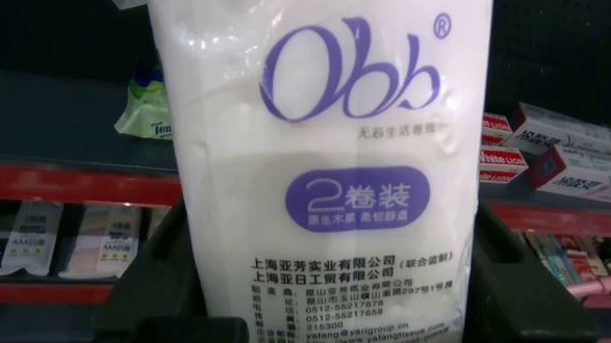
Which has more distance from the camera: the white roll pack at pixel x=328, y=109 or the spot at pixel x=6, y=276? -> the spot at pixel x=6, y=276
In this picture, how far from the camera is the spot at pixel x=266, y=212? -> 70 mm
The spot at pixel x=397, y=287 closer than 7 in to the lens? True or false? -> true
